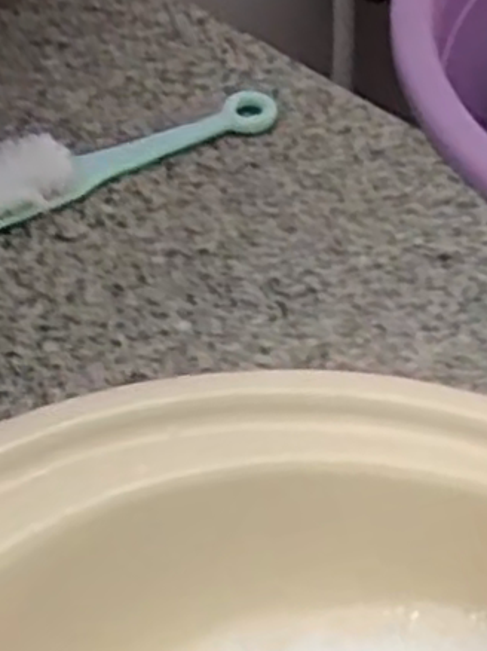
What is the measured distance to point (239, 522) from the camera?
0.384 meters

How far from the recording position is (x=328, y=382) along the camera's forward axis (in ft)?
1.335

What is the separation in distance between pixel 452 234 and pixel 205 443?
0.559 ft

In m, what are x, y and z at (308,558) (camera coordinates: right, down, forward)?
(0.025, 0.091, 0.382)

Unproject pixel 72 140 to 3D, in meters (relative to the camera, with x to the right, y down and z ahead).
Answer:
(-0.091, -0.097, 0.542)

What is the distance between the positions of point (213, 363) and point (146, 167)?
0.444ft

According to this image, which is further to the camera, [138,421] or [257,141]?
[257,141]

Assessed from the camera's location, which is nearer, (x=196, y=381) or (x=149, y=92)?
(x=196, y=381)

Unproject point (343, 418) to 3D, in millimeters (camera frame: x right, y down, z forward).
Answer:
(40, 37, 394)

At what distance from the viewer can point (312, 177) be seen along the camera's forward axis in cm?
51.3

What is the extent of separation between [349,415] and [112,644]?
12.8 centimetres

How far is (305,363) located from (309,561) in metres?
0.091

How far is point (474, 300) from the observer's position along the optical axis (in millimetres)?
449

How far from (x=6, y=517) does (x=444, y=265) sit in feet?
0.748

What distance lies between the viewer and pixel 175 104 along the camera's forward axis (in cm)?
55.5

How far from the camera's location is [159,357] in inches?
17.18

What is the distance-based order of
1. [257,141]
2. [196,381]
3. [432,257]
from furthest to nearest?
[257,141]
[432,257]
[196,381]

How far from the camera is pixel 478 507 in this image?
1.228 ft

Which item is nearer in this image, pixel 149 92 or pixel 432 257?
pixel 432 257

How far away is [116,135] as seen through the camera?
1.781ft

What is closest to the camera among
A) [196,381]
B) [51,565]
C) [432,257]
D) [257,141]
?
[51,565]

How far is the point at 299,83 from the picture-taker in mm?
563

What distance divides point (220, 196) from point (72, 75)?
5.46 inches
